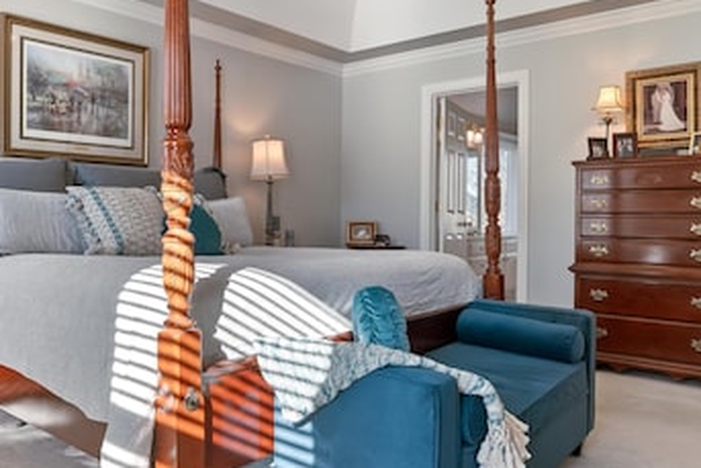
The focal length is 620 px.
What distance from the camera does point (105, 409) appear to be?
5.86 ft

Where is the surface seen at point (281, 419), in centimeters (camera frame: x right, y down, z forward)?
(-21, 54, 183)

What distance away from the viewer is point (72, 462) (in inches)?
97.6

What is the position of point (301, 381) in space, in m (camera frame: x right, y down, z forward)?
(-0.14, 0.40, 1.72)

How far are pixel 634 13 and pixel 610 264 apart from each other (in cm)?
178

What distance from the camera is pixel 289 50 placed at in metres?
5.27

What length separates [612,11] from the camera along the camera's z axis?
447 centimetres

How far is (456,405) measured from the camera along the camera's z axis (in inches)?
63.8

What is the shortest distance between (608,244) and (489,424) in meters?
2.84

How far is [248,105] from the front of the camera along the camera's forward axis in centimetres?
498

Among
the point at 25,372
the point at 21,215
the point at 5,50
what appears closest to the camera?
the point at 25,372

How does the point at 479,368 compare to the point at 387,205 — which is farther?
the point at 387,205

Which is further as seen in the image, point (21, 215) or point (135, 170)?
point (135, 170)

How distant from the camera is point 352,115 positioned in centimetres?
591

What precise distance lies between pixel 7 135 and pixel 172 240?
2.48 meters

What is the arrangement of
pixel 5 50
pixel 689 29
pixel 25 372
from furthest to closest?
1. pixel 689 29
2. pixel 5 50
3. pixel 25 372

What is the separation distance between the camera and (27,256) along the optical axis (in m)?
2.56

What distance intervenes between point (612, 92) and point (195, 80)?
292 cm

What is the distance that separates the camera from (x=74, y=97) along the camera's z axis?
3764 millimetres

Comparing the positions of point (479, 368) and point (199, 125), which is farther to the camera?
point (199, 125)

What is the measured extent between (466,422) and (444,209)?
4199mm

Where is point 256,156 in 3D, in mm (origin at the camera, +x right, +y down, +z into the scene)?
(-748, -613, 4824)

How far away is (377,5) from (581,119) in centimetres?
185
